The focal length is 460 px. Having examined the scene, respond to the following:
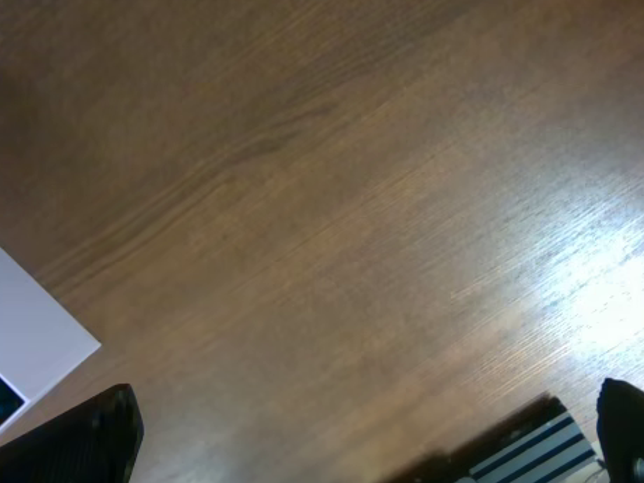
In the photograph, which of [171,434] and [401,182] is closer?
[401,182]

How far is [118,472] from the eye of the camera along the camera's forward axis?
0.296 feet

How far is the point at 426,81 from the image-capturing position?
1.135 ft

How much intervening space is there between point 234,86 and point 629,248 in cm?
34.9

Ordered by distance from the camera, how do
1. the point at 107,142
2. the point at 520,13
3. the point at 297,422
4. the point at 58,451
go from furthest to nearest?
the point at 297,422, the point at 107,142, the point at 520,13, the point at 58,451

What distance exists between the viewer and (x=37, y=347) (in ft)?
1.145

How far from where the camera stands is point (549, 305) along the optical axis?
1.233 ft

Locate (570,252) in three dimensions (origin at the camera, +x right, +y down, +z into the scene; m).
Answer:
(0.209, 0.009, 0.366)

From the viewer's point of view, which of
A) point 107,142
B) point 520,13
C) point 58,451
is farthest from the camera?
point 107,142

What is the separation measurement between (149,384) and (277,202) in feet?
0.654

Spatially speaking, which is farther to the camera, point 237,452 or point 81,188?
point 237,452

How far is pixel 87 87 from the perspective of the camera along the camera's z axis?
0.361m

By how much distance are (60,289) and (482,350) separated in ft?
1.190

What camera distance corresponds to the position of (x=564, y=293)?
1.223 ft

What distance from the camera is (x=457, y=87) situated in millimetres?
345

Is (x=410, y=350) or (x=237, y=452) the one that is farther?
(x=237, y=452)

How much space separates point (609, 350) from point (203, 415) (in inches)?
14.41

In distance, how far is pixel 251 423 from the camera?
413 mm

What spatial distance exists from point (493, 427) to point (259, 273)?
0.253 m

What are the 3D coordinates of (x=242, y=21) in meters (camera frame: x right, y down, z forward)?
(-0.058, -0.165, 0.345)

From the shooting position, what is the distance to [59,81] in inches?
14.24

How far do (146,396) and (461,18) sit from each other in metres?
0.409

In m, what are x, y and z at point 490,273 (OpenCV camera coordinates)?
(0.143, 0.027, 0.373)
